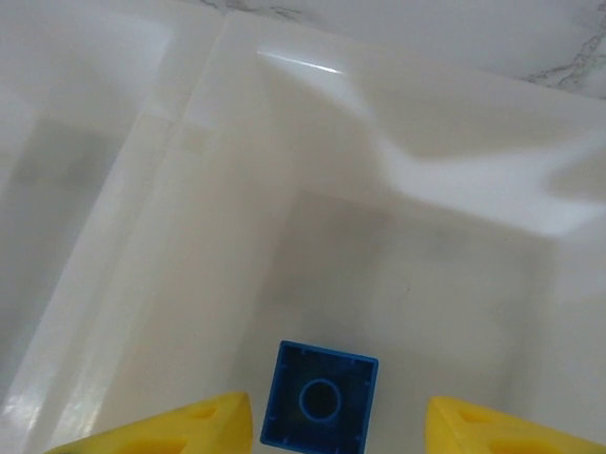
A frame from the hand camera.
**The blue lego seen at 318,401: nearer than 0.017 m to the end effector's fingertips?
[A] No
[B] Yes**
[A] No

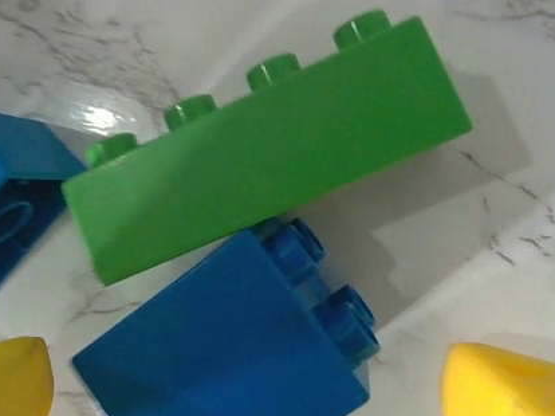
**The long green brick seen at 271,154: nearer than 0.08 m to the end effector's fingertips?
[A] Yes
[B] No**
[A] Yes

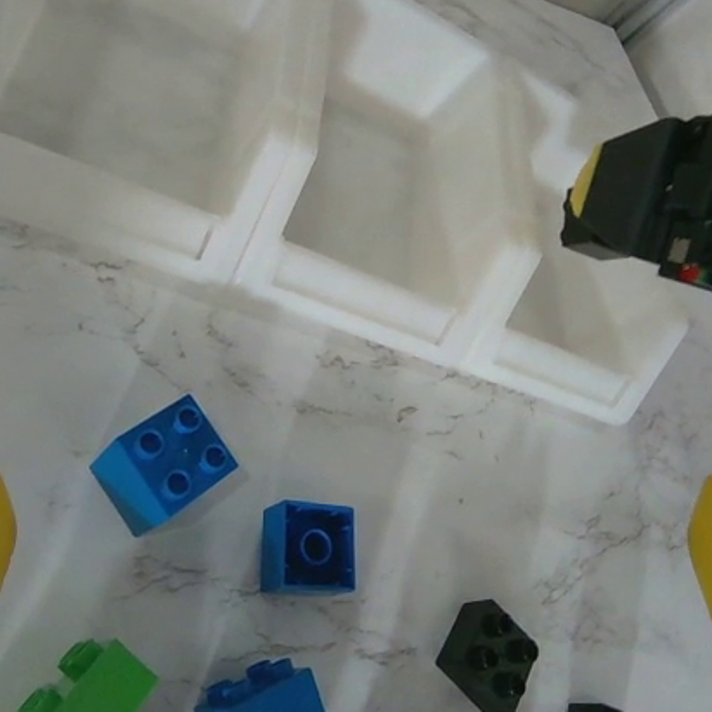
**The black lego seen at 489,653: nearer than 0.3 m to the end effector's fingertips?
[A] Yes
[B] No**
[A] Yes

